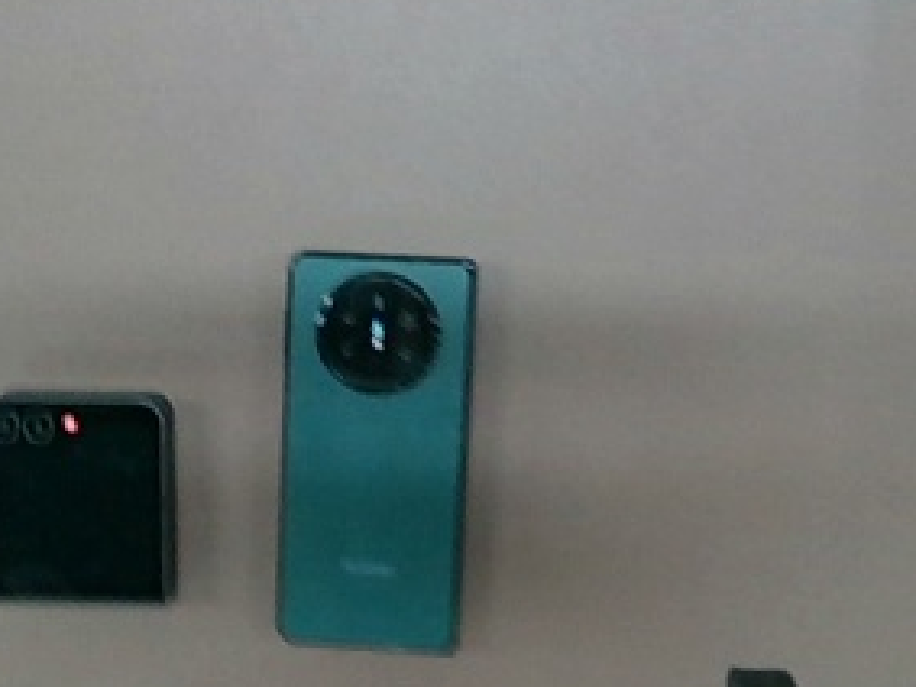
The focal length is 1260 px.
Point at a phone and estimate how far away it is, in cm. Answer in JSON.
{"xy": [377, 322], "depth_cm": 47.6}
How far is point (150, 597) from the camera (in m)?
0.496
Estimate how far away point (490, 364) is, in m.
0.489
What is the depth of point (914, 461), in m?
0.487
